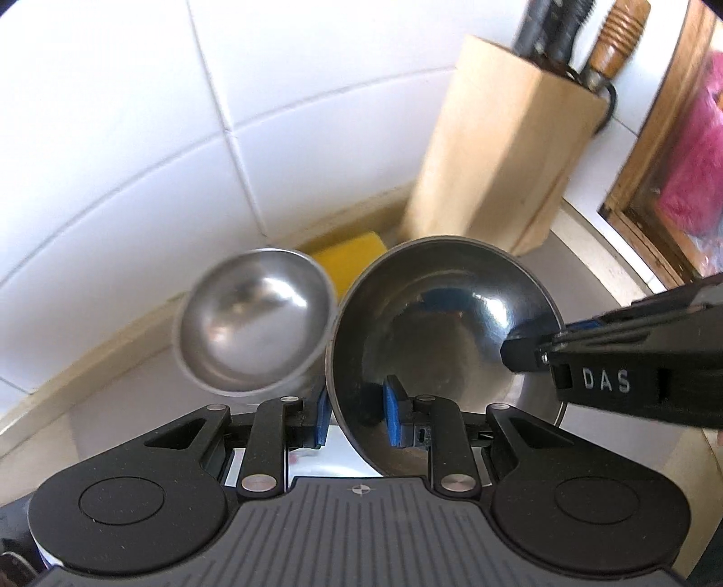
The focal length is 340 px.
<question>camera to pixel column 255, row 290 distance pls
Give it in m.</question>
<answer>Roughly 0.267 metres</answer>
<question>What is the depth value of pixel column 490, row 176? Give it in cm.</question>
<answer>Roughly 20.1 centimetres</answer>
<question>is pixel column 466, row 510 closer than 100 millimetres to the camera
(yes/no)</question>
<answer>Yes</answer>
